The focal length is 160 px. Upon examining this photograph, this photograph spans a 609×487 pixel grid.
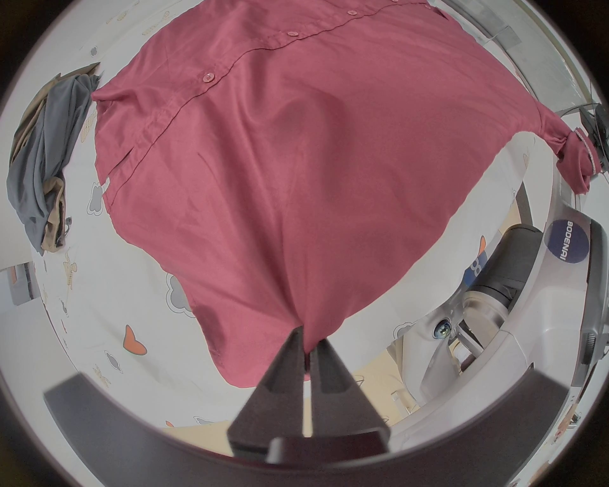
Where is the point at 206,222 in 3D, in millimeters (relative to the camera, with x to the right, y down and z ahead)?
(-74, -17, 112)

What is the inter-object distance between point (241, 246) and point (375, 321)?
5.24 inches

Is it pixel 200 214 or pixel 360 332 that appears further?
pixel 360 332

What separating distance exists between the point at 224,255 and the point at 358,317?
12.3 cm

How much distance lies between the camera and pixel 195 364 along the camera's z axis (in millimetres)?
137

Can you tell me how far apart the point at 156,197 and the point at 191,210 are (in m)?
0.046

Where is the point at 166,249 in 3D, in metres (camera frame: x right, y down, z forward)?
(-0.120, 0.005, 0.116)

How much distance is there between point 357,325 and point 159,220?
20.3cm

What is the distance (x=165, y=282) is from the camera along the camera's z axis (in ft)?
0.411

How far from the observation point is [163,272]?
4.89 inches

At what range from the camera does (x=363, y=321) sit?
0.137 m

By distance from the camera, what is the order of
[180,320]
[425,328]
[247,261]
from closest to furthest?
[247,261]
[180,320]
[425,328]

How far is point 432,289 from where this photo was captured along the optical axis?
0.453 ft

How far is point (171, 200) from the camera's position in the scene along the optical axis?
0.374ft

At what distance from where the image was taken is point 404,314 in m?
0.140

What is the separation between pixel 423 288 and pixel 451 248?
52 millimetres

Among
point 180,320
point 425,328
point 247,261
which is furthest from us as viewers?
point 425,328

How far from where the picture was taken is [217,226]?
4.35 inches

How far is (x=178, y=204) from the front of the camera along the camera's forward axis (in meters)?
0.114

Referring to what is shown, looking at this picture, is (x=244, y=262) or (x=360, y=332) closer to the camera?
(x=244, y=262)

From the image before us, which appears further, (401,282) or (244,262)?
(401,282)

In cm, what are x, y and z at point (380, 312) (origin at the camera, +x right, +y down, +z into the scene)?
(7.0, 6.3, 13.7)

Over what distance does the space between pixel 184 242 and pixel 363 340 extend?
182 mm
